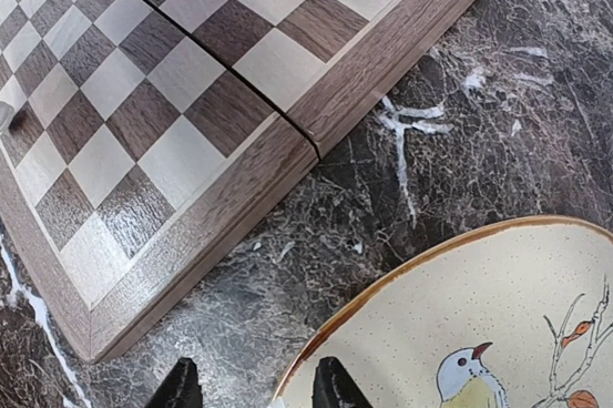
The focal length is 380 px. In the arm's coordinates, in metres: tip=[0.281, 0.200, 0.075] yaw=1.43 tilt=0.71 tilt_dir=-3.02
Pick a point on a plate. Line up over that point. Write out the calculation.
Plate: pixel (511, 293)
Going straight down, the gripper lands at: (291, 336)
Gap right in the image ≈ 0.094 m
Gap up in the image ≈ 0.014 m
Image right, in the arm's axes = (cos(yaw), sin(yaw)) = (cos(1.43), sin(1.43)) = (0.140, 0.990)
Image up, in the arm's axes = (-sin(yaw), cos(yaw)) = (-0.990, 0.140)
Move = gap right × image right + gap up × image up = 0.094 × (0.140, 0.990) + 0.014 × (-0.990, 0.140) = (-0.001, 0.095) m
Goal = tip + move = (0.281, 0.200) + (-0.001, 0.095) = (0.280, 0.295) m
Length of the move = √((-0.001)² + 0.095²) = 0.095 m
Lined up before the move (within 0.02 m)? 0.095 ≥ 0.02, so no
